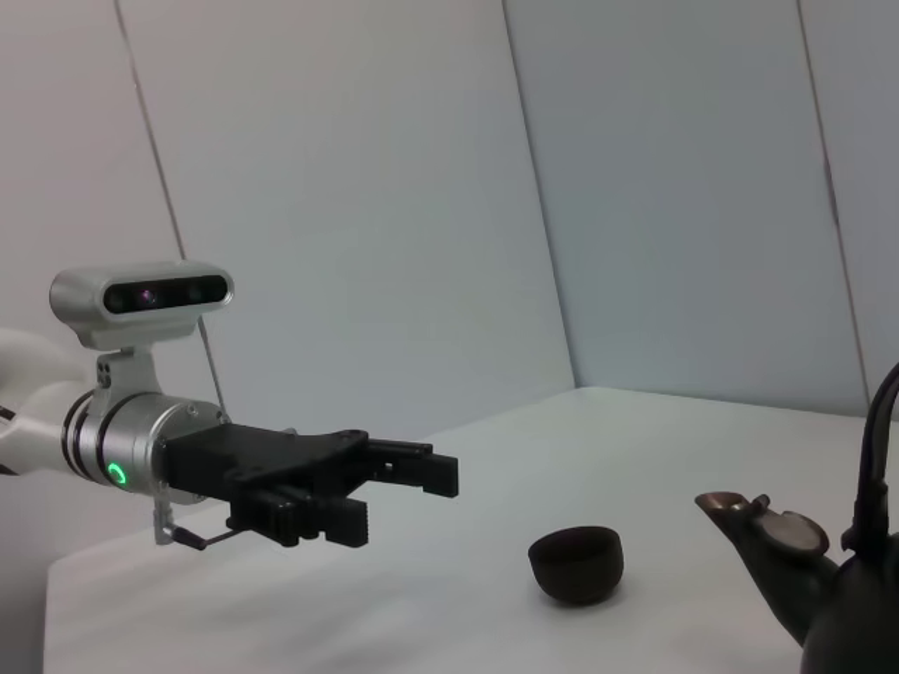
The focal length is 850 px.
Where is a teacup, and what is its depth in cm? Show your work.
Pixel: (576, 563)
Edge pixels: (534, 574), (623, 559)
Span in the image = sqrt((623 - 534)^2 + (574 - 559)^2) = 90 px
Physical span: about 4.8 cm
Depth = focal length * physical span / span in the image = 850 * 4.8 / 90 = 45.3 cm
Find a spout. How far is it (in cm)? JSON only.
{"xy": [766, 539], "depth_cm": 28.8}
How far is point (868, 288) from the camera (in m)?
0.65
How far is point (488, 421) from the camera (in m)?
0.93
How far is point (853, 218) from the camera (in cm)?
64.2
